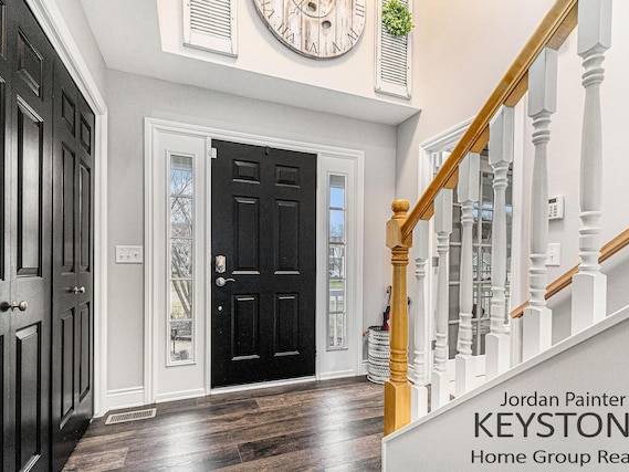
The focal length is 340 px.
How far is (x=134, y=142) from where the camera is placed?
2.36 meters

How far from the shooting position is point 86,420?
201 centimetres

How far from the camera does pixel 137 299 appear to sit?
7.73 ft

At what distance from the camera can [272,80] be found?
241 cm

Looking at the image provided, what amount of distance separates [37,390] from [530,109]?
6.35ft

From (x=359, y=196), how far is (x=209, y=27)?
1697 mm

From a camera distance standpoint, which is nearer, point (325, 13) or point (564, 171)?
point (564, 171)

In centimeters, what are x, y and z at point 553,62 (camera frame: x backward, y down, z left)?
(-93, -47, -65)

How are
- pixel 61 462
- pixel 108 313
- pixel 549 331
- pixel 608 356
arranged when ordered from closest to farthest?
pixel 608 356 < pixel 549 331 < pixel 61 462 < pixel 108 313

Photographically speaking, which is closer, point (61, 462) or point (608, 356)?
point (608, 356)

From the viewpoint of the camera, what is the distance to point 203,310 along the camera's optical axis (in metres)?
2.52

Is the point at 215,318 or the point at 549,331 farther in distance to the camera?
the point at 215,318

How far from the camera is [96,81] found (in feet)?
6.74

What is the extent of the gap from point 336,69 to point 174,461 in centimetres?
271

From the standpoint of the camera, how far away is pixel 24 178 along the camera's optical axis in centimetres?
120

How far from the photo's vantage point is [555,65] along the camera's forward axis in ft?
3.05

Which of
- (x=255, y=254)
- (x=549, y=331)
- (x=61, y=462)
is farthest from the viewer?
(x=255, y=254)

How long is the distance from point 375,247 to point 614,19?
6.72 feet

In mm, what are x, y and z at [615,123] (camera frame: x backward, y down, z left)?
(-1550, -513, -1368)

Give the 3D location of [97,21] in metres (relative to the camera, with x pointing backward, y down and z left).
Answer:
(-1.87, -1.19, 1.20)

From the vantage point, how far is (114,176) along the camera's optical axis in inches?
90.8

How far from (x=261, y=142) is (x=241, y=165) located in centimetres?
25

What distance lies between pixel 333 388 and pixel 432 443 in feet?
5.14
